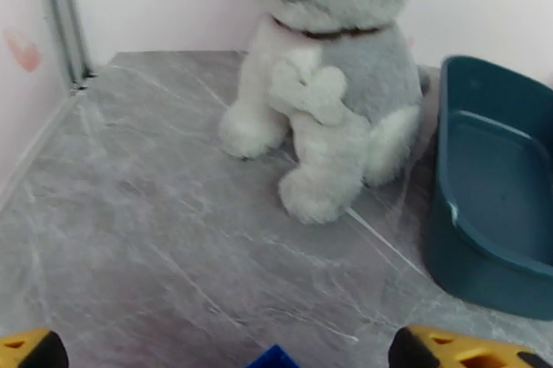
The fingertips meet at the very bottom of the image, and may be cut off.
[request] Give the up/down error between the gripper's forward axis and the grey-and-white plush husky near <322, 45>, measured in the wrist camera view.
[reply] I'd say 0.051 m up.
[request] How distant is the teal tub near <513, 200> from the gripper fingertips?
[reply] Roughly 0.283 m.
[request] What is the lateral distance, with direction, from the gripper tips to the grey-and-white plush husky near <322, 45>?
[reply] Probably 0.051 m to the right.
[request] Forward gap along the gripper's axis between gripper tips and the grey-and-white plush husky near <322, 45>?
[reply] About 0.155 m along the axis.
